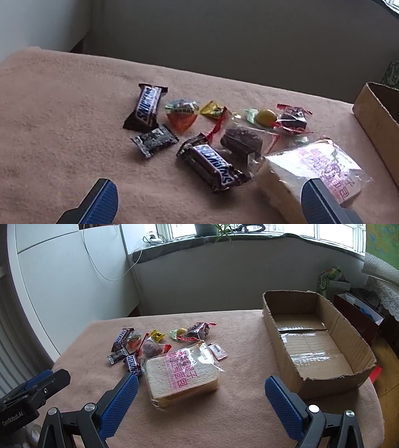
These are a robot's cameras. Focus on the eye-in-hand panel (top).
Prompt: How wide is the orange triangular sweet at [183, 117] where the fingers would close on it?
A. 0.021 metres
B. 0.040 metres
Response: B. 0.040 metres

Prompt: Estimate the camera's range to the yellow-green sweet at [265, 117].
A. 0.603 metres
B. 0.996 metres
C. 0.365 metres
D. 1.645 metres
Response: C. 0.365 metres

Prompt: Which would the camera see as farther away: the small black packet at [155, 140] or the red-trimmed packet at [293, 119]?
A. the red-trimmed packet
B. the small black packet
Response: A. the red-trimmed packet

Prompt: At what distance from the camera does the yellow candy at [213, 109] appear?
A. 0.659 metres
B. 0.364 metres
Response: B. 0.364 metres

